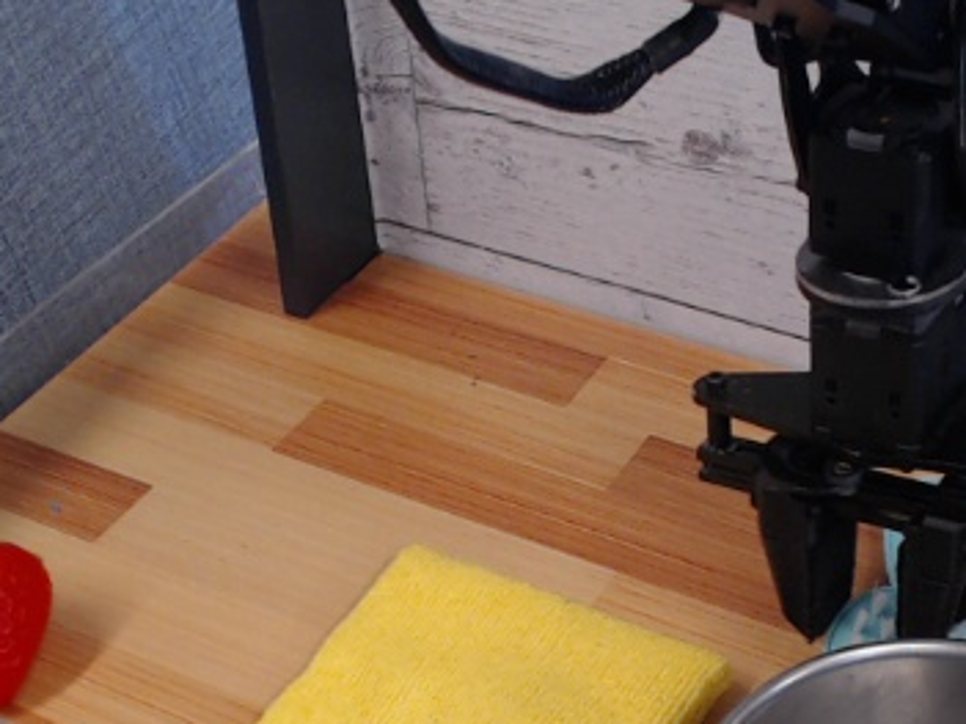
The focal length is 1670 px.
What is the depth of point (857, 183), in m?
0.359
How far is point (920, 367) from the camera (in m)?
0.381
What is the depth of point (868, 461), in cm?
40.1
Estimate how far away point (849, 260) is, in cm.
37.2
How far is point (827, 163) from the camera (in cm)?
36.1
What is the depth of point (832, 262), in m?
0.375
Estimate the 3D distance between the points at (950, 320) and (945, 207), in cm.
3.3
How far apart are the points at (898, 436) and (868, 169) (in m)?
0.067
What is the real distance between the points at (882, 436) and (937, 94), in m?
0.078
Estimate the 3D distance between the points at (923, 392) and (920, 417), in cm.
0.7
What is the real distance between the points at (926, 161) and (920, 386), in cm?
5.6
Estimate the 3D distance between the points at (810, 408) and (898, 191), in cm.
7.4
